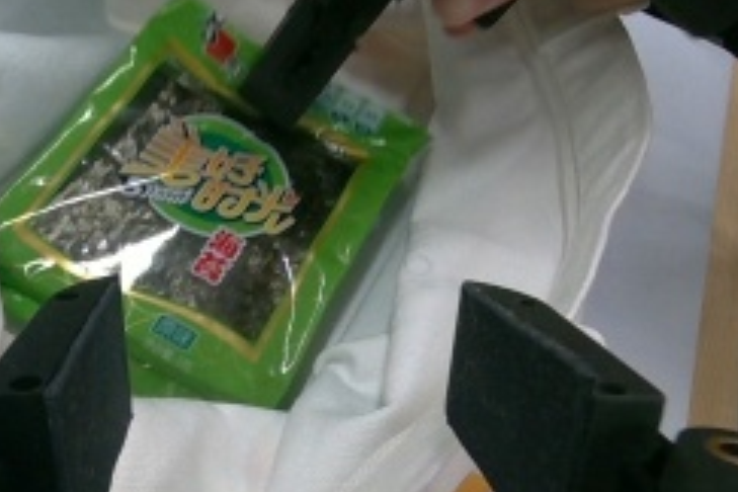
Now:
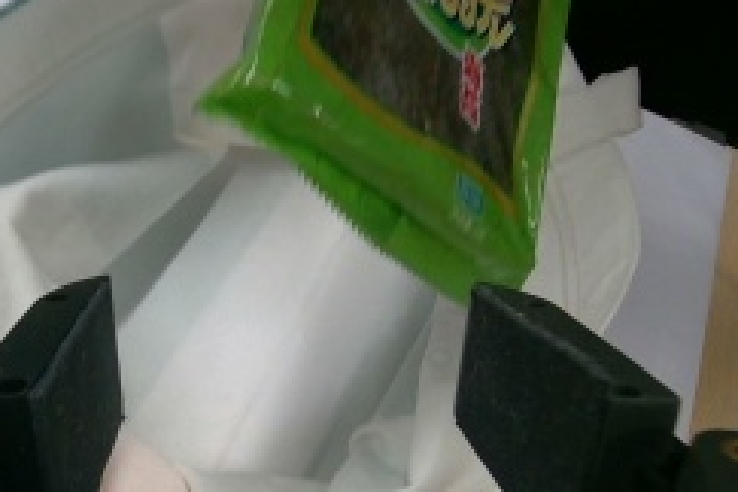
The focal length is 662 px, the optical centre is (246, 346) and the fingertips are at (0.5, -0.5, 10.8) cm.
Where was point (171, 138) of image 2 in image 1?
[101, 17]
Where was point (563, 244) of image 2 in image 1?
[558, 133]
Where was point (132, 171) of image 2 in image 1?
[46, 45]
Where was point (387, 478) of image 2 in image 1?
[358, 402]
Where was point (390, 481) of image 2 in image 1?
[361, 405]
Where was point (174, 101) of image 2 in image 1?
out of view
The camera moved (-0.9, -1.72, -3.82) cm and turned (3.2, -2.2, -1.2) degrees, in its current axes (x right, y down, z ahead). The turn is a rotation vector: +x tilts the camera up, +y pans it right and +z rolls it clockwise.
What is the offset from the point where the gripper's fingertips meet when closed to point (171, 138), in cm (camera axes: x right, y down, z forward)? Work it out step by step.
Same point in image 1: (101, 17)
Lens distortion: small
With the camera's turn undone = (101, 17) rotated by (-3.2, 2.2, 1.2) degrees = (137, 62)
Disparity in y = 62 − 138 = -76 px
Pixels from centre = 62 − 346 = -284 px
Depth = (focal length × move down − pixels from centre × move ahead) ÷ disparity = (662 × (-1.72) − (-284) × (-3.82)) ÷ (-76) = (-1138.64 − 1084.88) ÷ (-76) = -2223.52 ÷ (-76) = 29.3 cm
Right of the camera = (x − centre x) × depth ÷ focal length = (171 − 246) × 29.3 ÷ 662 = -3.3 cm
Down from the camera = (y − centre y) × depth ÷ focal length = (138 − 346) × 29.3 ÷ 662 = -9.2 cm
From the fingertips = (right, down, depth) − fingertips = (-3.3, -9.2, 29.3) − (0.5, -0.5, 10.8) = (-3.8, -8.7, 18.5) cm
Would the fingertips close on that exact spot? no
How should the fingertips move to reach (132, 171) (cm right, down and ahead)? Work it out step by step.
Same point in image 1: (46, 45)
Lens distortion: small
With the camera's turn undone = (46, 45) rotated by (-3.2, 2.2, 1.2) degrees = (83, 88)
Disparity in y = 88 − 171 = -83 px
Pixels from centre = 88 − 346 = -258 px
Depth = (focal length × move down − pixels from centre × move ahead) ÷ disparity = (662 × (-1.72) − (-258) × (-3.82)) ÷ (-83) = (-1138.64 − 985.56) ÷ (-83) = -2124.2 ÷ (-83) = 25.6 cm
Right of the camera = (x − centre x) × depth ÷ focal length = (132 − 246) × 25.6 ÷ 662 = -4.4 cm
Down from the camera = (y − centre y) × depth ÷ focal length = (171 − 346) × 25.6 ÷ 662 = -6.8 cm
From the fingertips = (right, down, depth) − fingertips = (-4.4, -6.8, 25.6) − (0.5, -0.5, 10.8) = (-4.9, -6.3, 14.8) cm
Would the fingertips close on that exact spot? no
